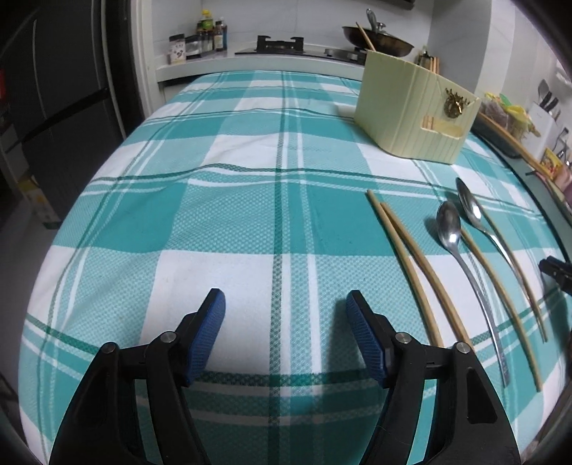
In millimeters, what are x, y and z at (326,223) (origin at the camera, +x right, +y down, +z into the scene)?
(32, -11, 165)

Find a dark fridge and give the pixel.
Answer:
(53,107)

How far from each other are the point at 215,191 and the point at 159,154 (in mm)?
112

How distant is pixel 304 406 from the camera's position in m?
0.087

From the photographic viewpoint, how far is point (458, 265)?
0.481ft

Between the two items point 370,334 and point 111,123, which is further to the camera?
point 111,123

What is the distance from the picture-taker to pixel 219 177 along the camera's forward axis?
19.1cm

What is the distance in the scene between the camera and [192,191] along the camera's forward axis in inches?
6.98

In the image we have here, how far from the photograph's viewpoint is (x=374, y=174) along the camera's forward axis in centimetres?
21.3

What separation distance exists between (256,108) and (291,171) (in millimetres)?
191

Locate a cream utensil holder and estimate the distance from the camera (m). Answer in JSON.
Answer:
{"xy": [415, 111], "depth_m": 0.194}

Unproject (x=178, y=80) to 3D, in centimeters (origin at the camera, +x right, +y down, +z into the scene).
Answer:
(-34.2, -50.8, 52.1)

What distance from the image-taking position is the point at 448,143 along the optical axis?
0.231 meters

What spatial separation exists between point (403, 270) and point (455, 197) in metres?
0.158

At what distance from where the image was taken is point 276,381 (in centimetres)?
9.5

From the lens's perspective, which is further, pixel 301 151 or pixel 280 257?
pixel 301 151

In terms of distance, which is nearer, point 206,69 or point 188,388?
point 188,388

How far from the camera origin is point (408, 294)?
0.427 ft

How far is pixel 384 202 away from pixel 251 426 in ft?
0.628
